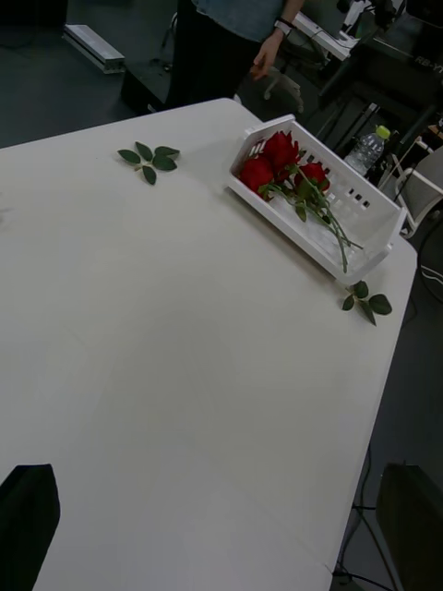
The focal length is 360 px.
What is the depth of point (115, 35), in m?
2.698
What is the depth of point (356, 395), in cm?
58.8
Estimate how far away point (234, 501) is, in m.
0.408
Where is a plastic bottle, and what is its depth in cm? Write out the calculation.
Position in the image: (365, 150)
Edge pixels: (359, 139), (379, 156)
Span in the image = √((379 - 359)² + (156 - 139)²) = 26 px
Physical span ≈ 6.9 cm
Distance = focal length · physical span / span in the image = 360 · 6.9 / 26 = 95.5 cm
